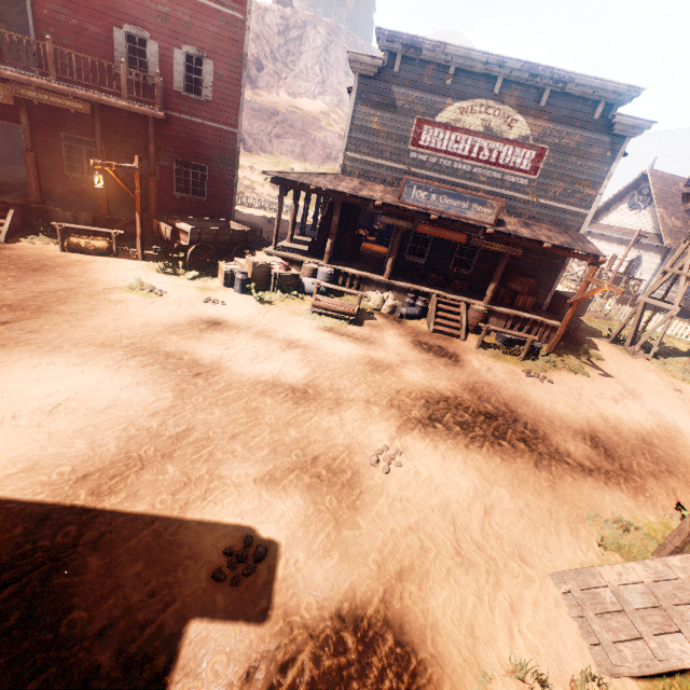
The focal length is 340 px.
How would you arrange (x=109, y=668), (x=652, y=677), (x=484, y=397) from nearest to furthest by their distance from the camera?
(x=109, y=668) < (x=652, y=677) < (x=484, y=397)

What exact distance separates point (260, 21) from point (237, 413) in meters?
78.7

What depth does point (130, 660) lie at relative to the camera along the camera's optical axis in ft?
10.0

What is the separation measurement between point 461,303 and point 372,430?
835 cm

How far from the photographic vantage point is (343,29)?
6994 centimetres

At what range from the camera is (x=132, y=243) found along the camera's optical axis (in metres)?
13.7

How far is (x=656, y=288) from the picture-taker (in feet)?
48.9

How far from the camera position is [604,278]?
25.7 meters

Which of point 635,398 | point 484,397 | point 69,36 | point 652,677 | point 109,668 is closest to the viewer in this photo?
point 109,668

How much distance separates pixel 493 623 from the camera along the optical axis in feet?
13.1

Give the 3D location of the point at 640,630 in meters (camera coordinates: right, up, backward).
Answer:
(3.44, -3.32, -4.01)

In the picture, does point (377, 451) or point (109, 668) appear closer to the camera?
point (109, 668)

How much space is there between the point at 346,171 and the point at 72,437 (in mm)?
12828

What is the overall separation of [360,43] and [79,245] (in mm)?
84595

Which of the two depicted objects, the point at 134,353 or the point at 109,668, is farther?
the point at 134,353

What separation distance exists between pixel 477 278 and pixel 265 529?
531 inches

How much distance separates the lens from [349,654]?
11.3 feet

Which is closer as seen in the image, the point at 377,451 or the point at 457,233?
the point at 377,451

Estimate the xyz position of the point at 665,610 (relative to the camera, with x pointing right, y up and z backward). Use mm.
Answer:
(3839, -3181, -4129)

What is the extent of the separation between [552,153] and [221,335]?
43.9 ft

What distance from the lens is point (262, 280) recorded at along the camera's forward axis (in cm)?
1209

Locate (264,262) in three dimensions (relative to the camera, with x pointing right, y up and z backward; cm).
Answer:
(-275, 282, -1181)

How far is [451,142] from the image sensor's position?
13031 millimetres
